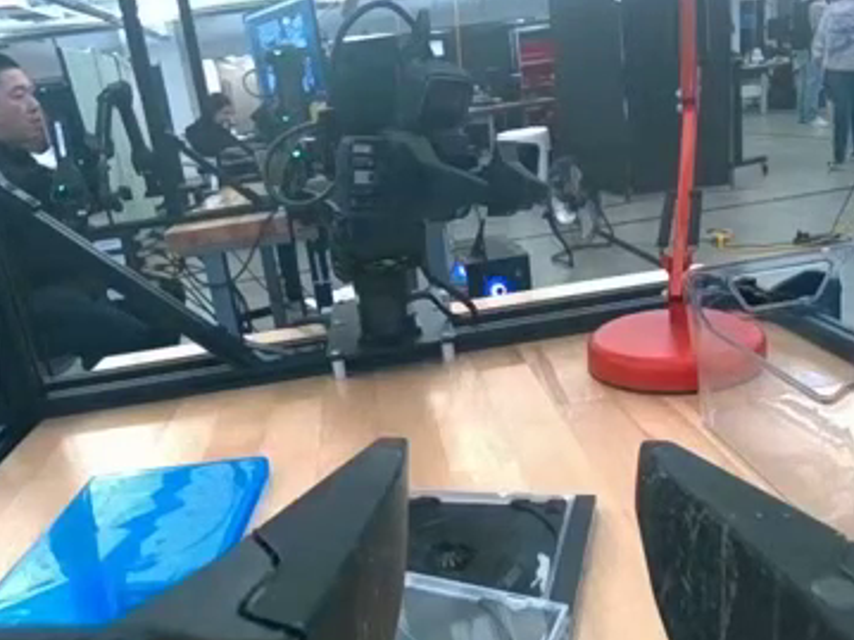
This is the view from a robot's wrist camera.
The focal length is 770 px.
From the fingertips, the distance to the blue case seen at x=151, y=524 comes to 445 mm.
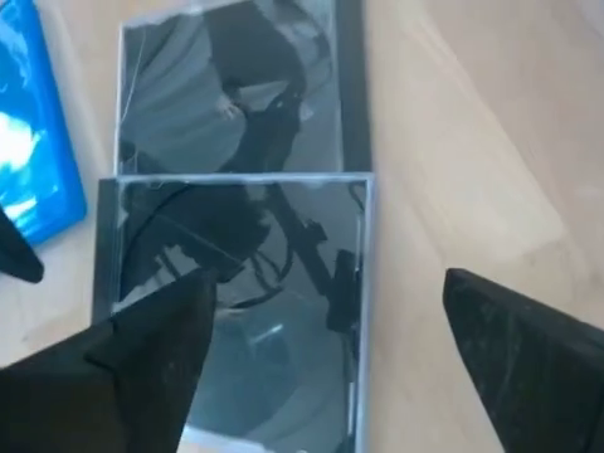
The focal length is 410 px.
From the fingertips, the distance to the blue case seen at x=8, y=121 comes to 261 mm.
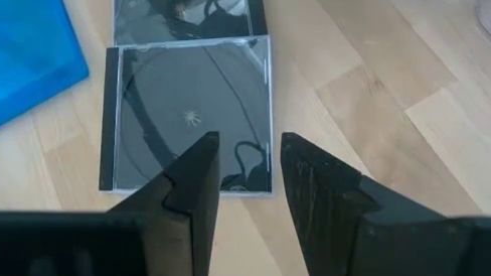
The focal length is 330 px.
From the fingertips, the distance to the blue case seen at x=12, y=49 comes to 309 mm.
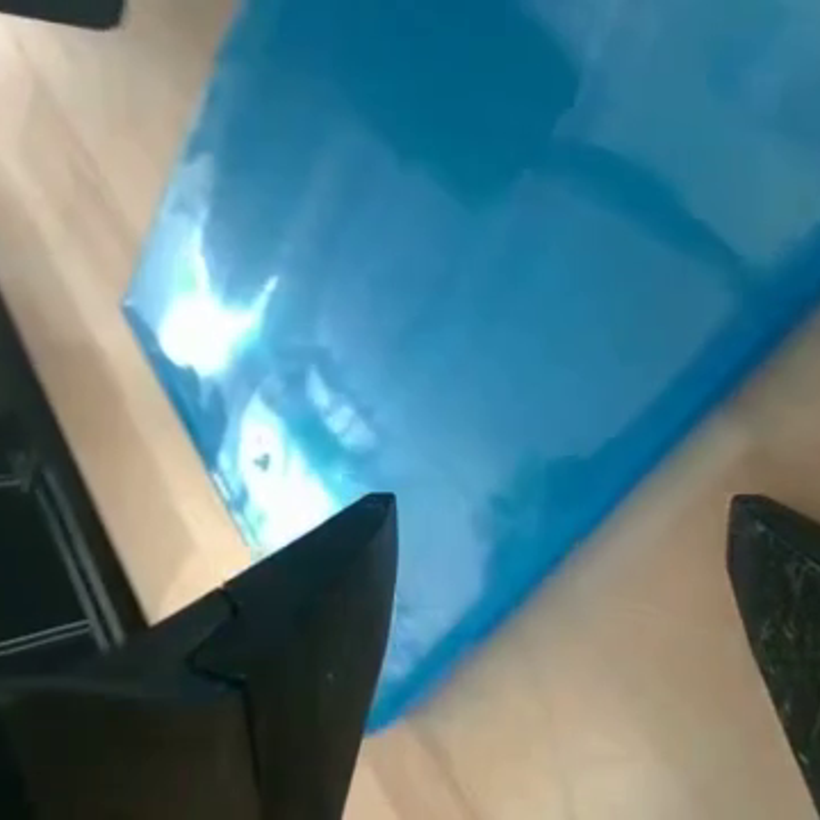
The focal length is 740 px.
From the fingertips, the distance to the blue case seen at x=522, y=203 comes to 56 mm.
